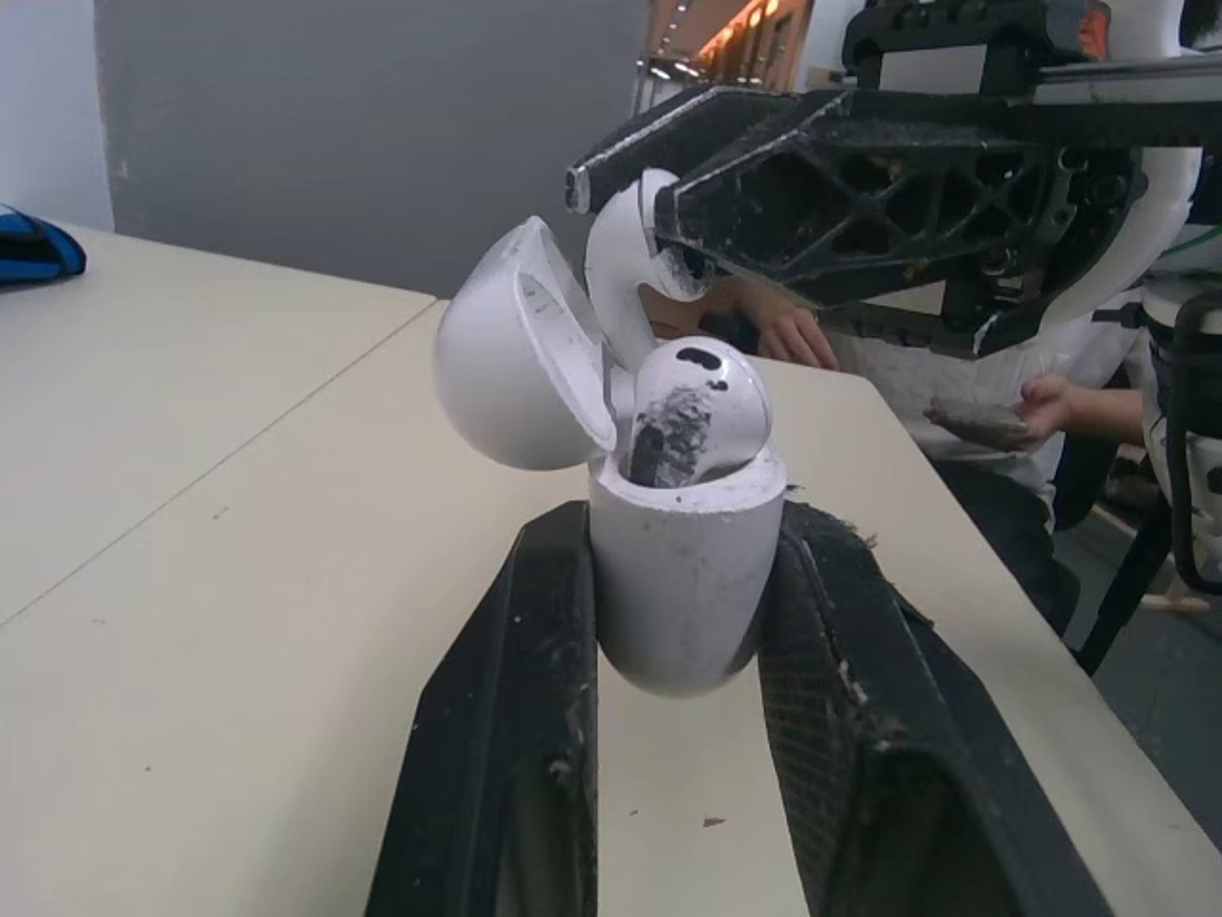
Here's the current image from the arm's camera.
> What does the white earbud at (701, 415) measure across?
around 1.4 centimetres
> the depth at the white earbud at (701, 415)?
around 7.3 centimetres
